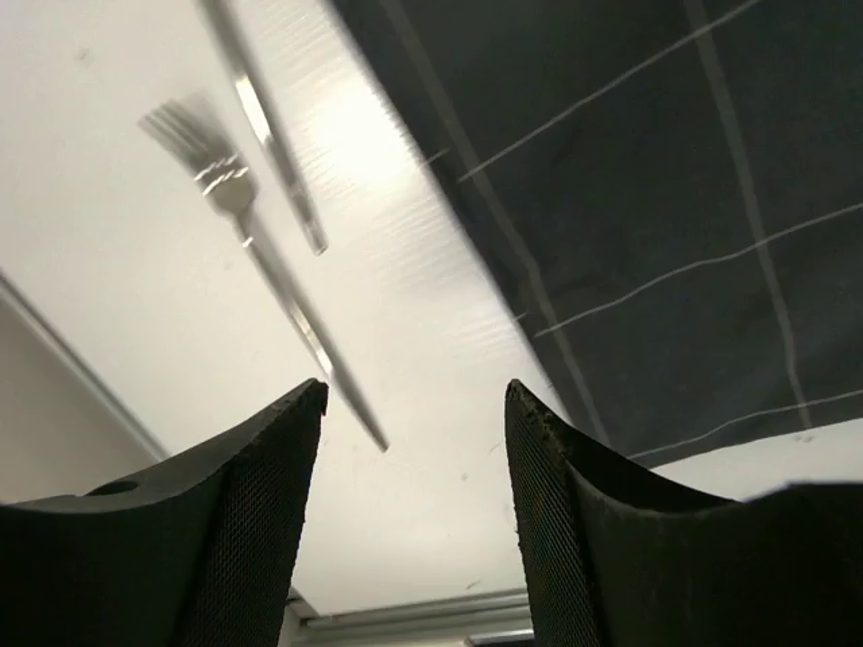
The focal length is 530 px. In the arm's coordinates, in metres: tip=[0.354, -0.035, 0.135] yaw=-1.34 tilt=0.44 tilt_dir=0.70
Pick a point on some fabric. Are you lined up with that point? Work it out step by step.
Fabric: at (645, 162)
Going straight down, the gripper lands at: (473, 248)
Gap right in the image ≈ 0.070 m
Gap up in the image ≈ 0.044 m
Image right, in the arm's axes = (cos(yaw), sin(yaw)) = (cos(-1.34), sin(-1.34)) = (0.229, -0.973)
Image up, in the arm's axes = (-sin(yaw), cos(yaw)) = (0.973, 0.229)
Move = gap right × image right + gap up × image up = 0.070 × (0.229, -0.973) + 0.044 × (0.973, 0.229) = (0.059, -0.058) m
New position = tip + move = (0.354, -0.035) + (0.059, -0.058) = (0.413, -0.093) m
Length of the move = √(0.059² + (-0.058)²) = 0.083 m
Lined up (within 0.02 m)? 0.083 ≥ 0.02, so no
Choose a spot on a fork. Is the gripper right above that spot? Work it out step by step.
Fork: at (205, 151)
Going straight down, the gripper lands at: (473, 248)
Gap right in the image ≈ -0.135 m
Gap up in the image ≈ 0.039 m
Image right, in the arm's axes = (cos(yaw), sin(yaw)) = (cos(-1.34), sin(-1.34)) = (0.229, -0.973)
Image up, in the arm's axes = (-sin(yaw), cos(yaw)) = (0.973, 0.229)
Move = gap right × image right + gap up × image up = -0.135 × (0.229, -0.973) + 0.039 × (0.973, 0.229) = (0.007, 0.140) m
New position = tip + move = (0.354, -0.035) + (0.007, 0.140) = (0.361, 0.105) m
Length of the move = √(0.007² + 0.140²) = 0.140 m
Lined up (within 0.02 m)? 0.140 ≥ 0.02, so no
